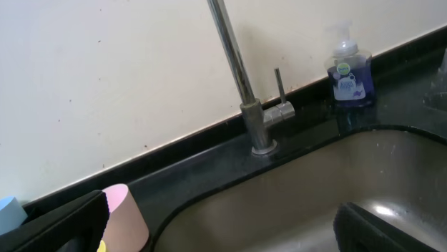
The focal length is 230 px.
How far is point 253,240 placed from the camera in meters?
0.362

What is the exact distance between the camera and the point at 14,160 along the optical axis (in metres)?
0.419

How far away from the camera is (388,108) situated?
34.8 cm

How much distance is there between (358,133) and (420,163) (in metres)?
0.080

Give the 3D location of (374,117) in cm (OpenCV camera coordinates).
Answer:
(22.2, -1.2, 34.3)

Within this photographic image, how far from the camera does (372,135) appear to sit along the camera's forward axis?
33.2cm

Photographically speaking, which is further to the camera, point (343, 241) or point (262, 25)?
point (262, 25)

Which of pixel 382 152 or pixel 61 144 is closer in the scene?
pixel 382 152

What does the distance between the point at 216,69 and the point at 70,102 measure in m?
0.259

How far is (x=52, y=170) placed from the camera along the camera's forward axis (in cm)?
43.2

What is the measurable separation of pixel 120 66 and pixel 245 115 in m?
0.225

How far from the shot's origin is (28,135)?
0.407m

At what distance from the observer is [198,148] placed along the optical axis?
0.433 metres

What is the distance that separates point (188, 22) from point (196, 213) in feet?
0.977

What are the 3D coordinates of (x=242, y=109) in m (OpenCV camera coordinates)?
(0.028, -0.025, 0.354)

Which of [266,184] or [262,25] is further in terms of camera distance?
[262,25]

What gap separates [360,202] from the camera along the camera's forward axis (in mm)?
361
